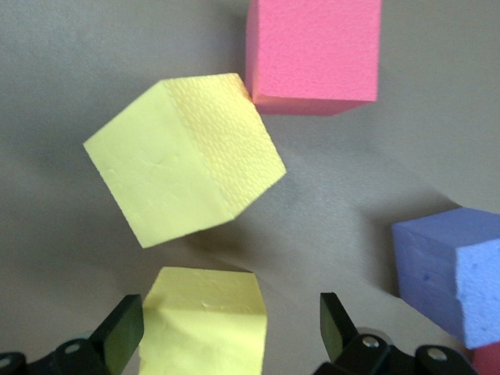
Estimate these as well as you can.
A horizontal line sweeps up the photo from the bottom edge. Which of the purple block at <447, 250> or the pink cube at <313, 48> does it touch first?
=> the purple block
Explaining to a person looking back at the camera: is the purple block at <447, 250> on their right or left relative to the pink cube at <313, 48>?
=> left
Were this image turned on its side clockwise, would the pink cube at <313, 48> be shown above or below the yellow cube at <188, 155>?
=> below
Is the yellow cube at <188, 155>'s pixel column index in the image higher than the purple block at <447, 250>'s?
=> no
